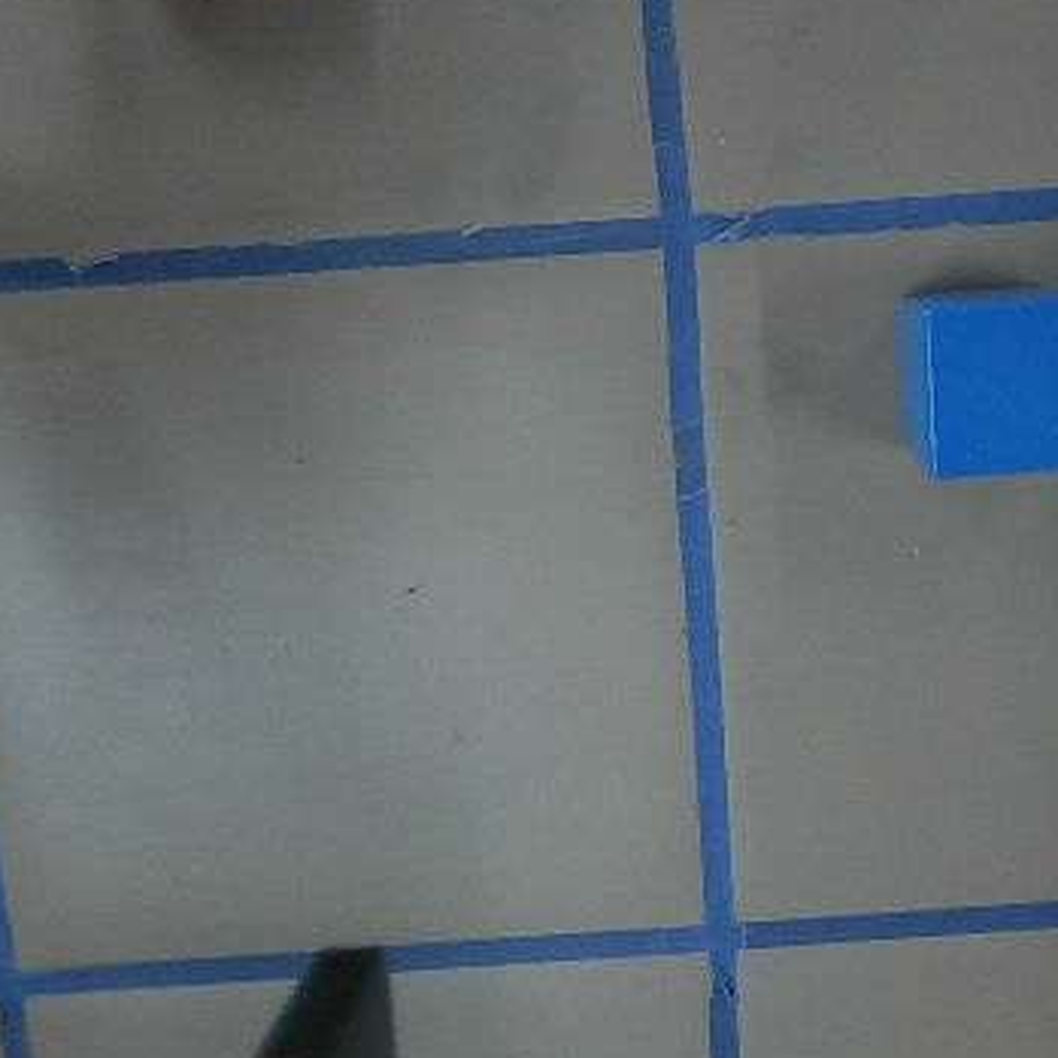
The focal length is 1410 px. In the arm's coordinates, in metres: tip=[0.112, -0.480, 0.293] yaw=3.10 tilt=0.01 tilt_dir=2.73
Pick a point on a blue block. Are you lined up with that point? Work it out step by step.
Blue block: at (998, 365)
Going straight down, the gripper lands at: (735, 537)
Error right in the picture ≈ 0.074 m
Error up in the picture ≈ 0.056 m
Picture right, in the arm's axes = (cos(yaw), sin(yaw)) = (cos(3.10), sin(3.10)) = (-0.999, 0.042)
Picture up, in the arm's axes = (-sin(yaw), cos(yaw)) = (-0.042, -0.999)
Move = error right * picture right + error up * picture up = 0.074 * (-0.999, 0.042) + 0.056 * (-0.042, -0.999) = (-0.076, -0.053) m
Goal = tip + move = (0.112, -0.480) + (-0.076, -0.053) = (0.036, -0.533) m
Length of the move = sqrt((-0.076)^2 + (-0.053)^2) = 0.093 m
Lined up (within 0.02 m)? 0.093 >= 0.02, so no
